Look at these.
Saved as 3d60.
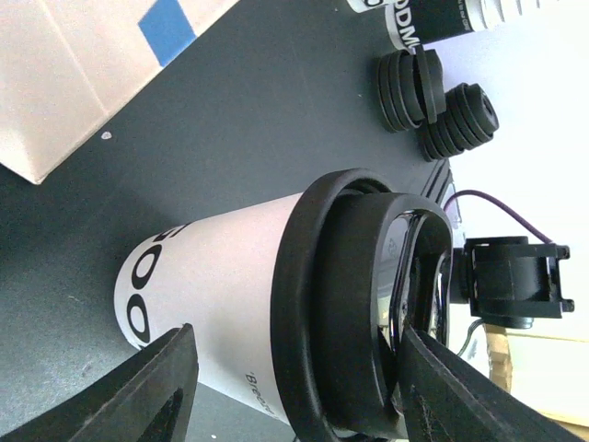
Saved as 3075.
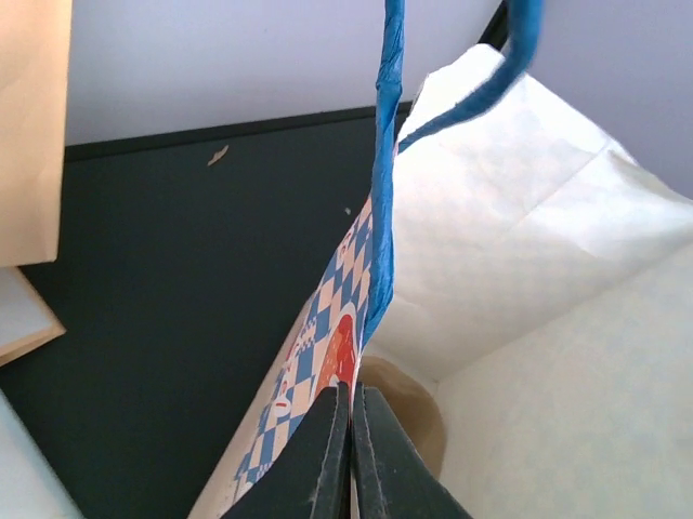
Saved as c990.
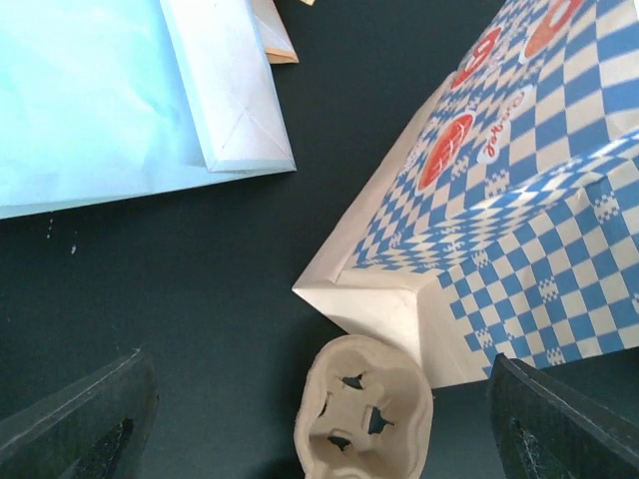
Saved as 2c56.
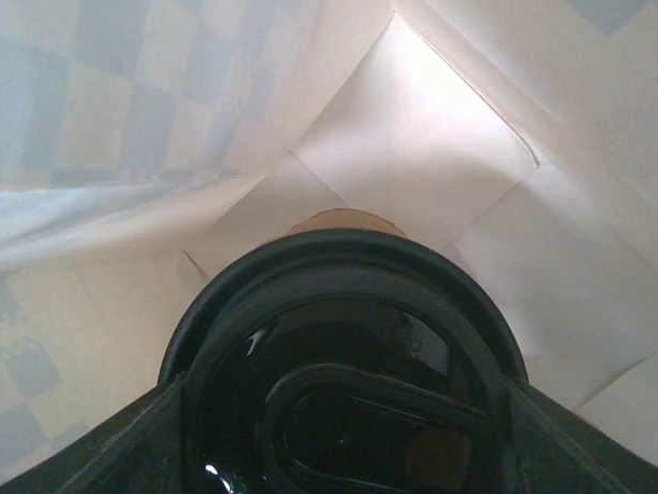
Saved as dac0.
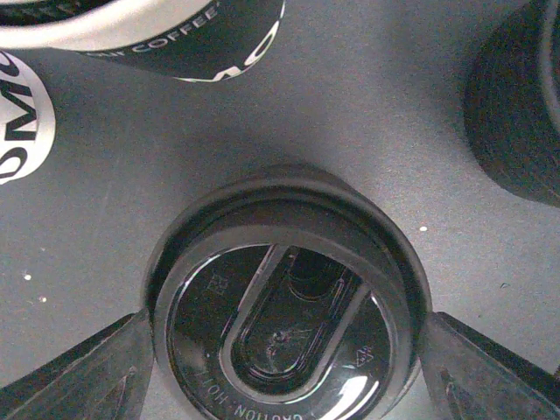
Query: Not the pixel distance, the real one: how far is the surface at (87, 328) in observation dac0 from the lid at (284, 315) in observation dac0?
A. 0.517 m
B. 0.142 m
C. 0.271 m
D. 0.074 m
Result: B
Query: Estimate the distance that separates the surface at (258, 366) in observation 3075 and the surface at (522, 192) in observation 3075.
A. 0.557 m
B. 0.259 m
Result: B
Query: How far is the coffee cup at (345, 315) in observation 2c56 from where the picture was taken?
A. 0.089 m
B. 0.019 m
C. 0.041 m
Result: A
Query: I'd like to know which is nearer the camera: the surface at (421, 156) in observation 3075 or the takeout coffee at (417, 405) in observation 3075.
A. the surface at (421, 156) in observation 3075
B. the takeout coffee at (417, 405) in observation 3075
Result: A
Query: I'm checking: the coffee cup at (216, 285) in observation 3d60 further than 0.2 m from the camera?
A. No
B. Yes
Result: A
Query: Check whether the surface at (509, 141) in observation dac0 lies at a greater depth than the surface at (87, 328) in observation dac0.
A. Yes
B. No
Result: B
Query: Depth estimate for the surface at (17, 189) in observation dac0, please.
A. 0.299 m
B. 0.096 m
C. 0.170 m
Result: C
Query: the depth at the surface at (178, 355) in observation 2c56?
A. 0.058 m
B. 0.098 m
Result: B
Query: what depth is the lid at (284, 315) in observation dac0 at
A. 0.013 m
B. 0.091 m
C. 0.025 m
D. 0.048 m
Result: B
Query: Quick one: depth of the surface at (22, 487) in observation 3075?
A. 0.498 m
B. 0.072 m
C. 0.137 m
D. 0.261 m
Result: D
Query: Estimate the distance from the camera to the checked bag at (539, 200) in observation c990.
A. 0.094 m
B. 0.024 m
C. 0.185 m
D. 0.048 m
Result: C
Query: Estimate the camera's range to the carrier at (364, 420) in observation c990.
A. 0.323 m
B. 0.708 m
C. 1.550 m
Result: A
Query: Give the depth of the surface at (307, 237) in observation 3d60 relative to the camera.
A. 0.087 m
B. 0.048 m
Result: A
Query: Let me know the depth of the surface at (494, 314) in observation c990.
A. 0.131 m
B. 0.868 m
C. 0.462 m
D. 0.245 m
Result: D
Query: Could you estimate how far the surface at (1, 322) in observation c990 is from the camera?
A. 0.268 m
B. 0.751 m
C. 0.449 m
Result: A
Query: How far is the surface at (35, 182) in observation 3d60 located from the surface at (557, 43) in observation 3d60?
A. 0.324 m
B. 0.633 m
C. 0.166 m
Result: B
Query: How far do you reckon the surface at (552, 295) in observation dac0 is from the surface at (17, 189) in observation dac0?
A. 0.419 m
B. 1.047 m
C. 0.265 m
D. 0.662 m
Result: C
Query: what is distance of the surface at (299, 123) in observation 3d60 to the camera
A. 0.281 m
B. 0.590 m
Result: A
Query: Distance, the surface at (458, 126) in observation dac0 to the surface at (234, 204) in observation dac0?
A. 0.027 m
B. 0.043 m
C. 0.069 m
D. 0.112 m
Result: D
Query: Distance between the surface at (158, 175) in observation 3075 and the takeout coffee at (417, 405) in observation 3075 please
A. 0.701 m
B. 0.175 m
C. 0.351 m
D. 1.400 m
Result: C
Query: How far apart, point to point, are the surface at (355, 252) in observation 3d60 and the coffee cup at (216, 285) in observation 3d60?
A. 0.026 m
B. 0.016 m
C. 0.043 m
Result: C
